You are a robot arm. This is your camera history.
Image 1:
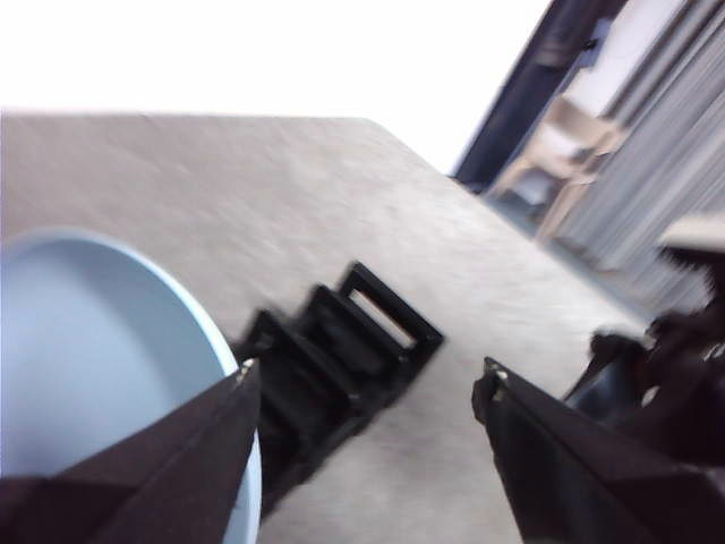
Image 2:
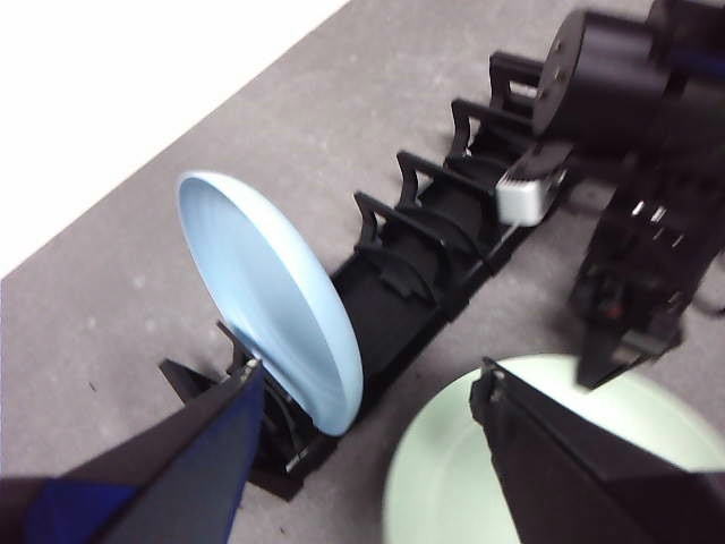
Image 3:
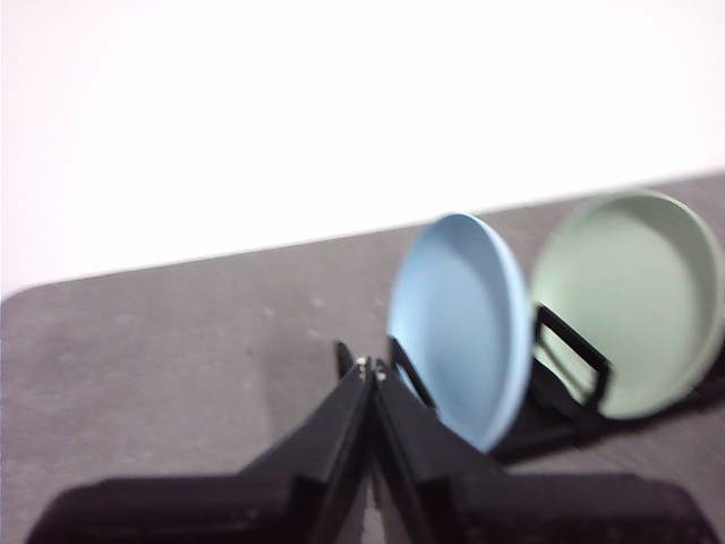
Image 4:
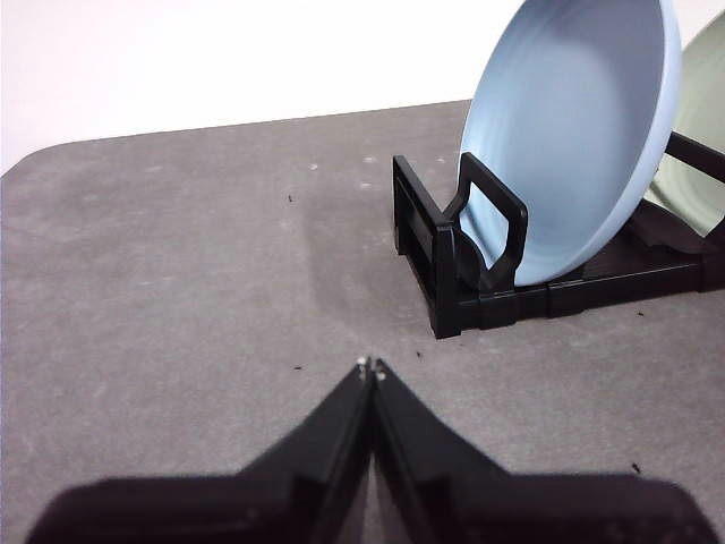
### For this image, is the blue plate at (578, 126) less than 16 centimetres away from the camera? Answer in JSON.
{"estimate": false}

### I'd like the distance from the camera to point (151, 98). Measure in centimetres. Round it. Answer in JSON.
{"estimate_cm": 70}

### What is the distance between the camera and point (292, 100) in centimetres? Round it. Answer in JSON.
{"estimate_cm": 73}

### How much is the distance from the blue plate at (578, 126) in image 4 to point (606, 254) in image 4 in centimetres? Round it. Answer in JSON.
{"estimate_cm": 10}

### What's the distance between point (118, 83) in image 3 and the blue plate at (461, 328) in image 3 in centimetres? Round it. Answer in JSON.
{"estimate_cm": 56}

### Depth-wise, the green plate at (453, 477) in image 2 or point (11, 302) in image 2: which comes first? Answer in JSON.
{"estimate": "green plate at (453, 477) in image 2"}

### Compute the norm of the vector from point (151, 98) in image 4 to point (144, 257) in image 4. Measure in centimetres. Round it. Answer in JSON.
{"estimate_cm": 37}

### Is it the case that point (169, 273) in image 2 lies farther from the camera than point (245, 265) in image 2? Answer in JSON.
{"estimate": true}

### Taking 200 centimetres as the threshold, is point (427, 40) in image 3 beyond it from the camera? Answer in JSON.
{"estimate": false}

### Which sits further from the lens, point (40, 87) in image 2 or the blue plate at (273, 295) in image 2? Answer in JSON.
{"estimate": "point (40, 87) in image 2"}

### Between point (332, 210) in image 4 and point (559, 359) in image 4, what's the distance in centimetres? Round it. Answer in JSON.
{"estimate_cm": 26}

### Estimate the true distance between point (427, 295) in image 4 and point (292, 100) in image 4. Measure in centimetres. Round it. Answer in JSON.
{"estimate_cm": 49}

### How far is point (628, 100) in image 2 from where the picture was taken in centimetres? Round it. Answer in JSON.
{"estimate_cm": 23}

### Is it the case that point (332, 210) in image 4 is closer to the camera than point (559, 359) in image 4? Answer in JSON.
{"estimate": false}

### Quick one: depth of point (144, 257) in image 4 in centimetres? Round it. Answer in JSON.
{"estimate_cm": 43}

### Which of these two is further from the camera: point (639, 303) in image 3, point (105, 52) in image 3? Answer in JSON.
{"estimate": "point (105, 52) in image 3"}

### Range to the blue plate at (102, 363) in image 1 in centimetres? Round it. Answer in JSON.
{"estimate_cm": 26}

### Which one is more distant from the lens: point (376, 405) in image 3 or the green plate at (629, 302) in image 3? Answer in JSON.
{"estimate": "green plate at (629, 302) in image 3"}

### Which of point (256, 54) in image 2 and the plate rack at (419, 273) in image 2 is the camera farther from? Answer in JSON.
{"estimate": "point (256, 54) in image 2"}

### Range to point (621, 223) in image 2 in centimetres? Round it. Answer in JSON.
{"estimate_cm": 27}

